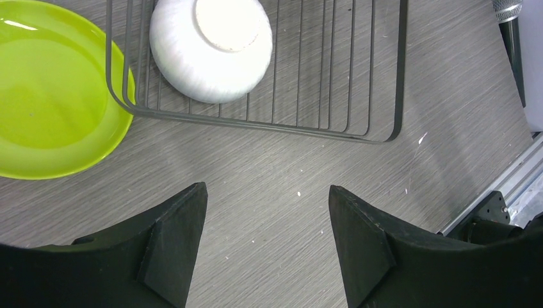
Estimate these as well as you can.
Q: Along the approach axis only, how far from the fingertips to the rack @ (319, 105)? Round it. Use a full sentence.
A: In the gripper's forward direction, the gap from the tips to the rack measures 19 cm.
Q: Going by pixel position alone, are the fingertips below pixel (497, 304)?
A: No.
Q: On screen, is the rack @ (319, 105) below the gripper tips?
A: No.
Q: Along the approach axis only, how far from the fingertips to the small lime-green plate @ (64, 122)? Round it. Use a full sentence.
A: In the gripper's forward direction, the gap from the tips to the small lime-green plate measures 10 cm.
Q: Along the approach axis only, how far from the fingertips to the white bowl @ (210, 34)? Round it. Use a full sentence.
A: In the gripper's forward direction, the gap from the tips to the white bowl measures 13 cm.
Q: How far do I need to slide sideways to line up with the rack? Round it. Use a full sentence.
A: The lateral shift required before the jaws line up with the rack is 7 cm right.
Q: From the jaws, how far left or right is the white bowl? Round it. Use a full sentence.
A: The arm's lateral step to align the jaws with the white bowl is 4 cm left.
